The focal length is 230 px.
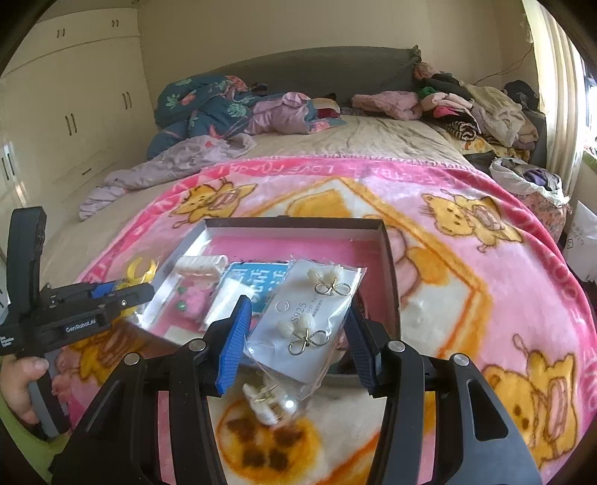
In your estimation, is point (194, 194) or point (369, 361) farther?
point (194, 194)

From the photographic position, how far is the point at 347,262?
307 millimetres

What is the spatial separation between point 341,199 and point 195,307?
33.3cm

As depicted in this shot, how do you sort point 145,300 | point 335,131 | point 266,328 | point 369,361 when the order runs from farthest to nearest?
point 335,131 → point 145,300 → point 266,328 → point 369,361

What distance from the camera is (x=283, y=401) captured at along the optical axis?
15.8cm

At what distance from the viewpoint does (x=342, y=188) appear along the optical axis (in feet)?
1.598

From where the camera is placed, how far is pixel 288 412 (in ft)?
0.512

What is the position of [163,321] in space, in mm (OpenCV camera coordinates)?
(-177, 101, 256)

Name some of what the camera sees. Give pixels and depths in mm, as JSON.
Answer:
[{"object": "earring card", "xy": [310, 321], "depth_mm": 99}, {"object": "box", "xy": [388, 261], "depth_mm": 266}]

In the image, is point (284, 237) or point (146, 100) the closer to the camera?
point (284, 237)

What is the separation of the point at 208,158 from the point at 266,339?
0.860 m

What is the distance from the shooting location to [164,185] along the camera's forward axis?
77.5cm

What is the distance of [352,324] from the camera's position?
9.3 centimetres

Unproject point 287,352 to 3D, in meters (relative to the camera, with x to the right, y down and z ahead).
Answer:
(-0.004, 0.047, 0.093)

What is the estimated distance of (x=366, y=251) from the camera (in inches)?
12.56

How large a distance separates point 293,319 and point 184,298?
0.639 ft

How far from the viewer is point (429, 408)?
0.139 meters

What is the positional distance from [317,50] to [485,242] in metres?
1.943
